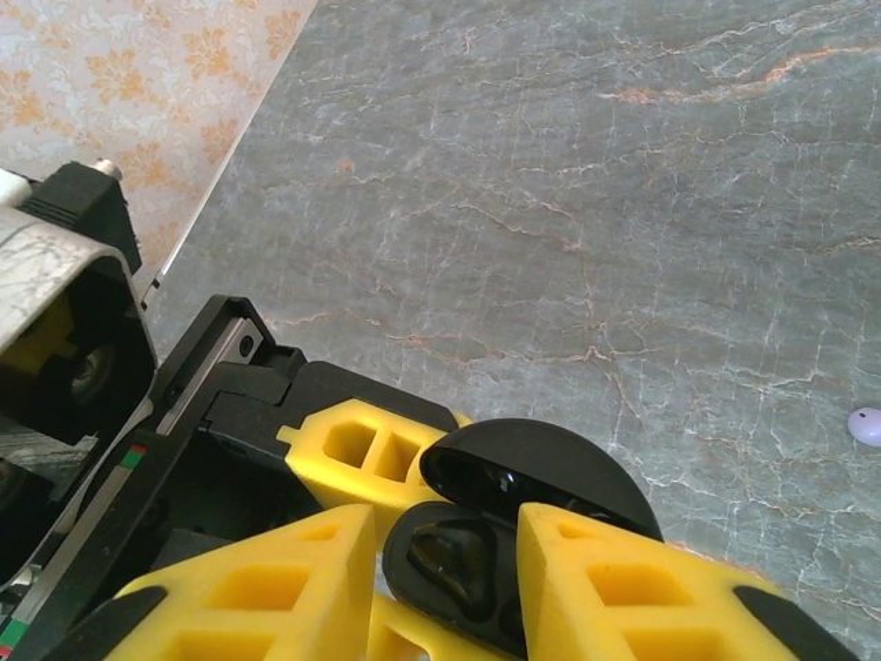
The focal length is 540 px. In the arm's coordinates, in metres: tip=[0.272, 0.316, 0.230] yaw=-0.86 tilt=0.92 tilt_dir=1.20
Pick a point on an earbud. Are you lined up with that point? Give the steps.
Earbud: pixel (858, 427)
Spot straight below the gripper: (480, 526)
Offset right in the picture ≈ 0.079 m
Offset up in the picture ≈ 0.035 m
Picture right, in the arm's axes = (cos(yaw), sin(yaw)) = (cos(-0.86), sin(-0.86)) = (0.652, -0.758)
Picture up, in the arm's axes = (-sin(yaw), cos(yaw)) = (0.758, 0.652)
Move = offset right × picture right + offset up × picture up = 0.079 × (0.652, -0.758) + 0.035 × (0.758, 0.652) = (0.078, -0.037) m
Target = tip + move = (0.272, 0.316) + (0.078, -0.037) = (0.350, 0.279) m
Distance to move = √(0.078² + (-0.037)²) = 0.086 m
Lined up (within 0.02 m)? 0.086 ≥ 0.02, so no
